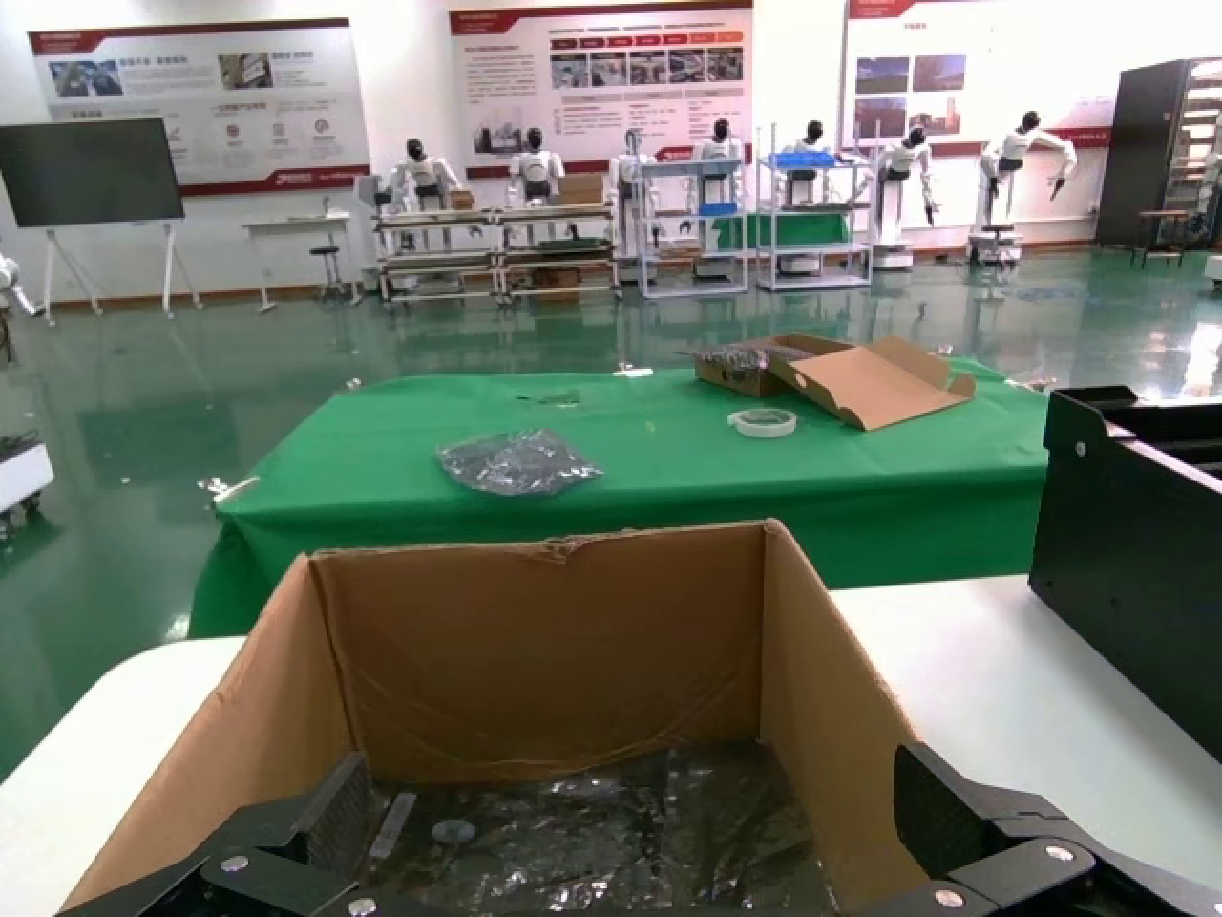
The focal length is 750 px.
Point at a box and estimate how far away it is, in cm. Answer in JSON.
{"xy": [541, 660], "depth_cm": 39.8}
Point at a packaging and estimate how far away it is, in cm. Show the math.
Position in the image: (881, 383)
Edges: (708, 380), (974, 385)
Size in the image = √((974 − 708)² + (385 − 380)²) = 266 px
Actual size ≈ 41.8 cm
Distance = focal length × actual size ÷ size in the image = 750 × 41.8 ÷ 266 = 117.9 cm
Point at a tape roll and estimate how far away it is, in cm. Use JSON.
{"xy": [760, 425], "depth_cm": 106.5}
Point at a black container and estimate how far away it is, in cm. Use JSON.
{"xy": [1127, 568], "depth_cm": 47.9}
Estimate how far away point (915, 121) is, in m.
6.809
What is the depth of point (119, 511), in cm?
292.2
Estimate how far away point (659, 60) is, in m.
6.742
